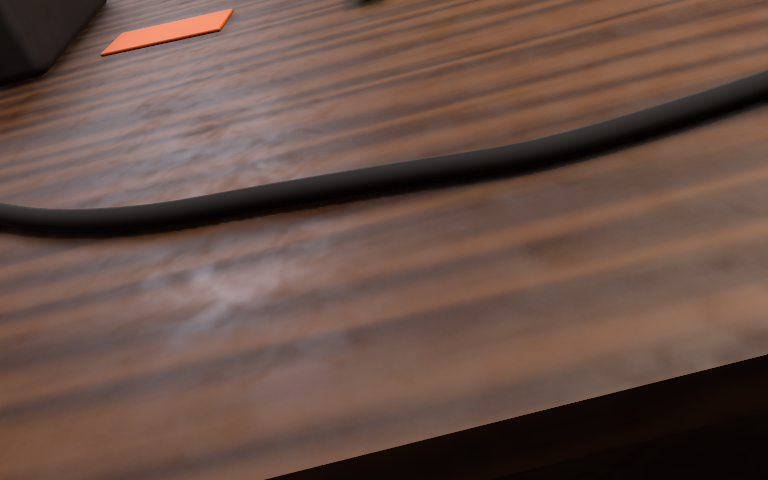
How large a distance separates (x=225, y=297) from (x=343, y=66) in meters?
0.315

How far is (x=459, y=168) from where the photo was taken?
1.188 ft

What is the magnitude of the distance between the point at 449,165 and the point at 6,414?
0.967 feet

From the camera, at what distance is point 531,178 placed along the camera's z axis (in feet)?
1.173

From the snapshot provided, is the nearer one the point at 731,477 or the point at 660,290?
the point at 660,290

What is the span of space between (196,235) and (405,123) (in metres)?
0.185

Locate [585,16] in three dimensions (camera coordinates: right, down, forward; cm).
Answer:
(19.3, -21.4, 52.7)

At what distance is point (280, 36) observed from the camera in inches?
26.46

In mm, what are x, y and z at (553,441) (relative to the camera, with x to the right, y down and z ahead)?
(78, 93, 254)

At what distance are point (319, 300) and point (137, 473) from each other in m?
0.122

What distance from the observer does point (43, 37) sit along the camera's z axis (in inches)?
29.75

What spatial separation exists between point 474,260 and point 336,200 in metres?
0.119

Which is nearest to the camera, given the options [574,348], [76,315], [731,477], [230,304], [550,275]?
[574,348]

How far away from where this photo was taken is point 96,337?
0.332m

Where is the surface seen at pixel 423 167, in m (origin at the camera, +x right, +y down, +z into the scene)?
(0.026, -0.048, 0.366)

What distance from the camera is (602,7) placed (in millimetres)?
534

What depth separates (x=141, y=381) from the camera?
0.298 m

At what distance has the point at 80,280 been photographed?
38.0 cm

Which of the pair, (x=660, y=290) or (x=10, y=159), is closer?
(x=660, y=290)

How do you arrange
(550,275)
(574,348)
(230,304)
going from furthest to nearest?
(230,304) > (550,275) > (574,348)

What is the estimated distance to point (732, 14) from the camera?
1.531 ft

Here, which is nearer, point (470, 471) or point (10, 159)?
point (470, 471)

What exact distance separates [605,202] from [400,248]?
0.408 feet
